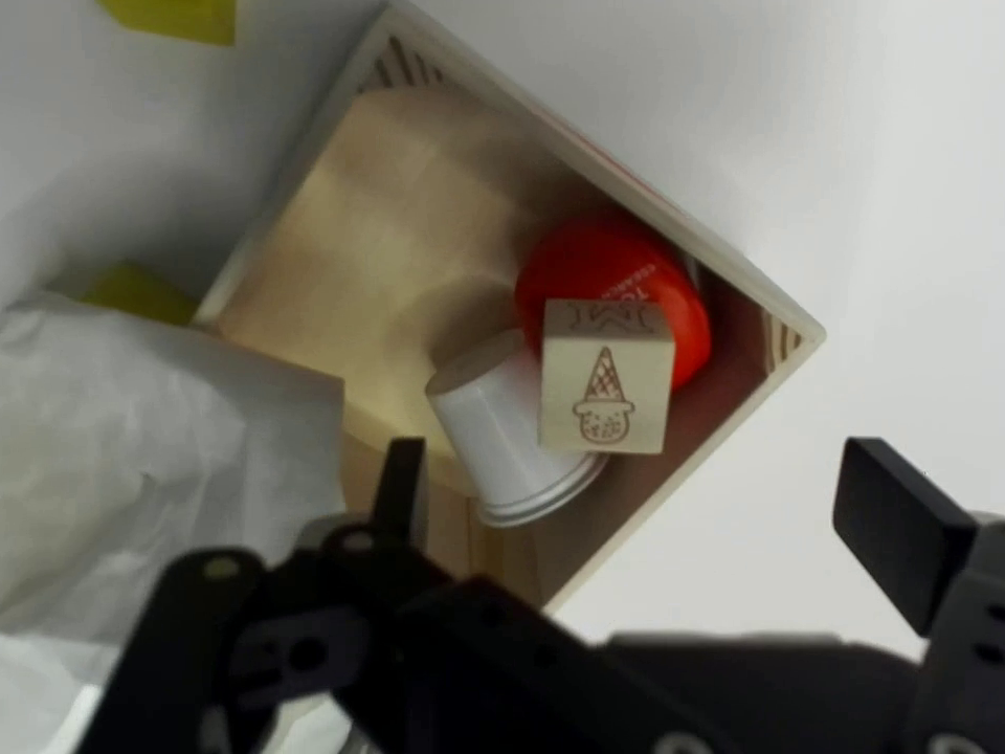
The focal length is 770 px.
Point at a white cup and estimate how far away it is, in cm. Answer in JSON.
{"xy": [482, 389], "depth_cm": 20.9}
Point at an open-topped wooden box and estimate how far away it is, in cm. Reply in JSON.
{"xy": [440, 171], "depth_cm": 21.4}
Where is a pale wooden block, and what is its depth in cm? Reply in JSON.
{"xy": [607, 362], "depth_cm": 17.5}
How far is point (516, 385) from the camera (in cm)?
20.9
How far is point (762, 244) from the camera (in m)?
0.237
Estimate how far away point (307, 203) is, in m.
0.217
